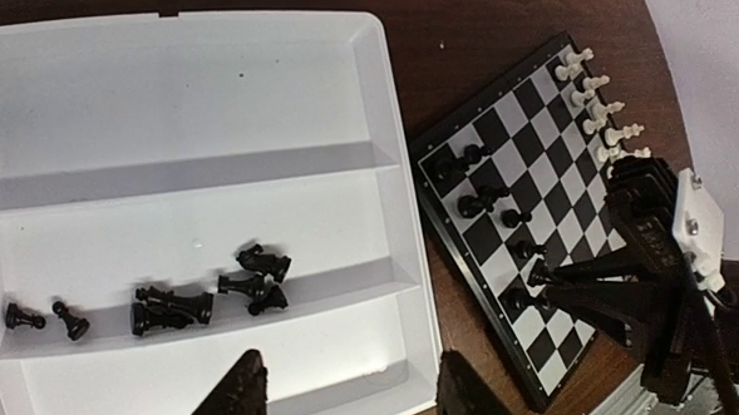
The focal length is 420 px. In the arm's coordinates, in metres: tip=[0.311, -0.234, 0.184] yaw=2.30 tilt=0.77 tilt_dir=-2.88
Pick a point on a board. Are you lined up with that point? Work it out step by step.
Board: at (526, 118)
Spot straight below the gripper: (241, 300)
Offset right in the picture ≈ 0.237 m
Offset up in the picture ≈ 0.147 m
Picture right, in the arm's axes = (cos(yaw), sin(yaw)) = (cos(2.30), sin(2.30)) = (-0.666, 0.746)
Picture up, in the arm's axes = (-sin(yaw), cos(yaw)) = (-0.746, -0.666)
Move = offset right × picture right + offset up × picture up = 0.237 × (-0.666, 0.746) + 0.147 × (-0.746, -0.666) = (-0.268, 0.079) m
Goal = tip + move = (0.311, -0.234) + (-0.268, 0.079) = (0.043, -0.155) m
Length of the move = √((-0.268)² + 0.079²) = 0.279 m
Lined up (within 0.02 m)? 0.279 ≥ 0.02, so no
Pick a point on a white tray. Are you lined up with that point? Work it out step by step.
White tray: at (124, 152)
Spot straight below the gripper: (241, 300)
Offset right in the picture ≈ -0.078 m
Offset up in the picture ≈ 0.085 m
Picture right, in the arm's axes = (cos(yaw), sin(yaw)) = (cos(2.30), sin(2.30)) = (-0.666, 0.746)
Picture up, in the arm's axes = (-sin(yaw), cos(yaw)) = (-0.746, -0.666)
Move = offset right × picture right + offset up × picture up = -0.078 × (-0.666, 0.746) + 0.085 × (-0.746, -0.666) = (-0.011, -0.115) m
Goal = tip + move = (0.311, -0.234) + (-0.011, -0.115) = (0.300, -0.349) m
Length of the move = √((-0.011)² + (-0.115)²) = 0.116 m
Lined up (within 0.02 m)? 0.116 ≥ 0.02, so no
